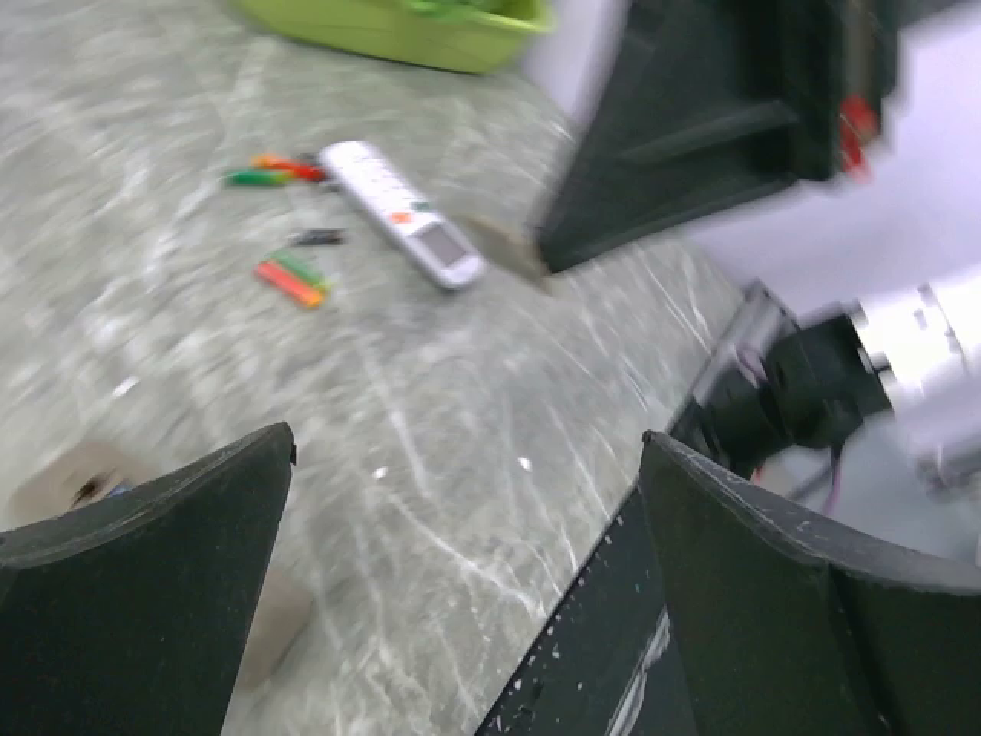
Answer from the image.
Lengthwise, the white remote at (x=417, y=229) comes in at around 14.7 centimetres.
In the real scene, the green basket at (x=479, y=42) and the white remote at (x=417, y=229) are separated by 27.1 centimetres, point to point.
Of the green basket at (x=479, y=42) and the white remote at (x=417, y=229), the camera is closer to the white remote.
